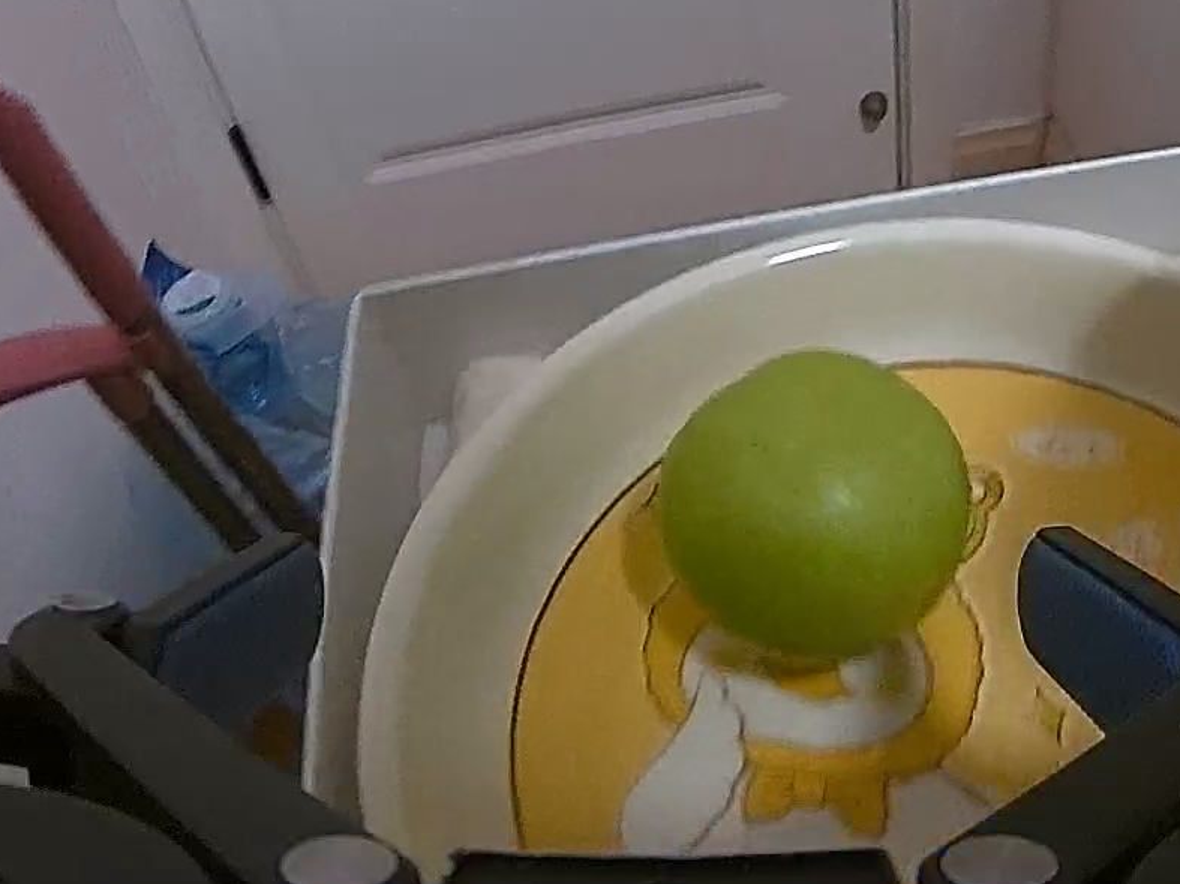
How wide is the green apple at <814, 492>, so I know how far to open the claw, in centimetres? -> About 5.2 cm across.
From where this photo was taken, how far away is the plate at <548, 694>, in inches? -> I'd say 7.9 in.
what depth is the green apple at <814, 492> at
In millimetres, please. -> Roughly 175 mm from the viewpoint.
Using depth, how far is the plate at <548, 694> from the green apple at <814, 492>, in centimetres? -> The distance is about 6.9 cm.
